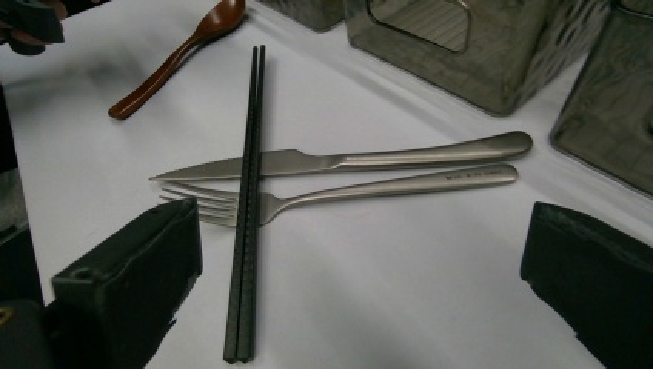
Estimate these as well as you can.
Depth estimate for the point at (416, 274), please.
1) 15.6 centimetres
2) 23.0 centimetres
1
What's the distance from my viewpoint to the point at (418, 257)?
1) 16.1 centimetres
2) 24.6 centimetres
1
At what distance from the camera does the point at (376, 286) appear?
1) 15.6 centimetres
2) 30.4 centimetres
1
